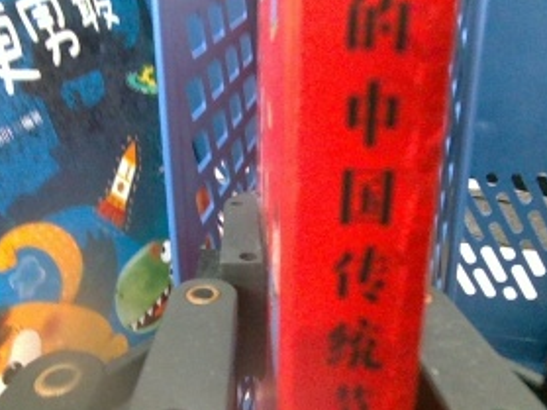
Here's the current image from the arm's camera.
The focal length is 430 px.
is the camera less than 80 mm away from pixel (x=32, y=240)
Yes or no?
no
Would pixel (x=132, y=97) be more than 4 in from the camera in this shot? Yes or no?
yes
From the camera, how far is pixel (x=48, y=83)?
approximately 16.4 cm
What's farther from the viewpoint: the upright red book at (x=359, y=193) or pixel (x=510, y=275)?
pixel (x=510, y=275)
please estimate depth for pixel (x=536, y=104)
approximately 19.4 cm
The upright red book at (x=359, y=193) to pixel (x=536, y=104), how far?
approximately 19.0 cm
